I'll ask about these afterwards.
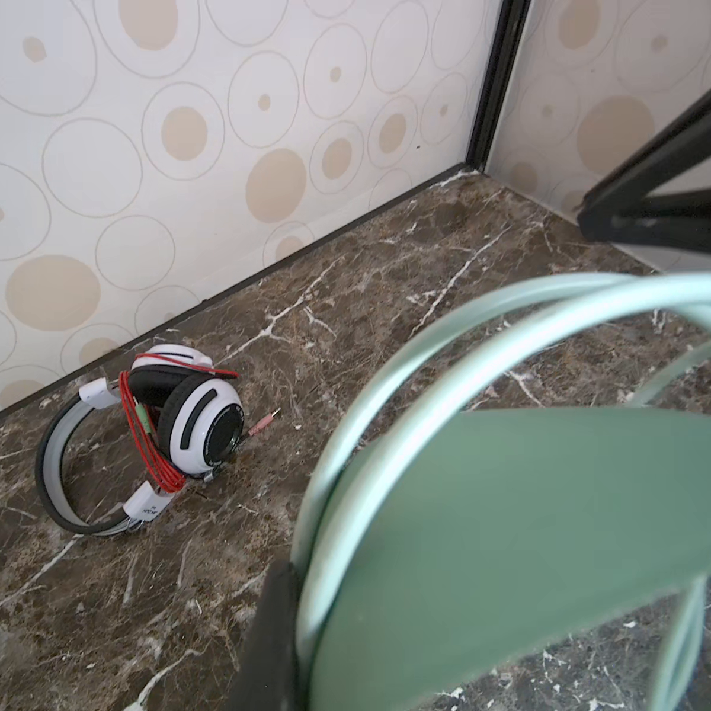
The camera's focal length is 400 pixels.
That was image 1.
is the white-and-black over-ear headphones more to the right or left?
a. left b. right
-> a
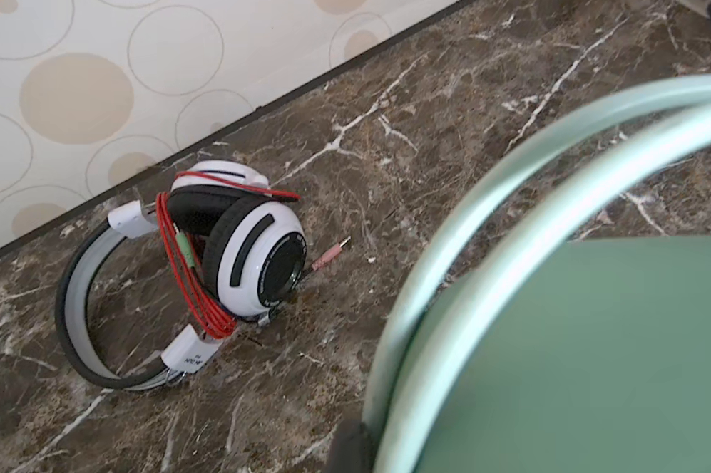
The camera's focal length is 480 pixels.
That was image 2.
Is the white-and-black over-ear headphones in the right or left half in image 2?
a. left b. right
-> a
